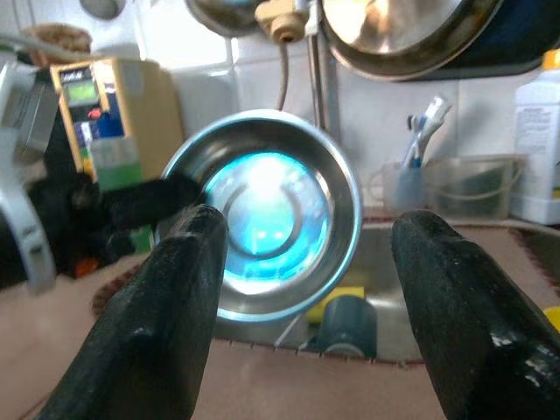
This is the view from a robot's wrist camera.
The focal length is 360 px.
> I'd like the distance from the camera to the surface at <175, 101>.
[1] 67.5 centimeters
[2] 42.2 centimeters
1
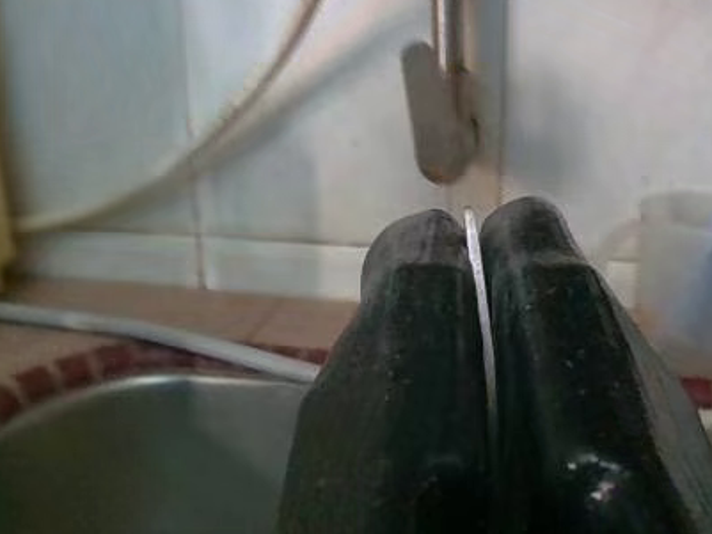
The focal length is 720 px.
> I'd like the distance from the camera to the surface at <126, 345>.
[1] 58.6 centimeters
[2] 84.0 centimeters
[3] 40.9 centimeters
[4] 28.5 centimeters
3
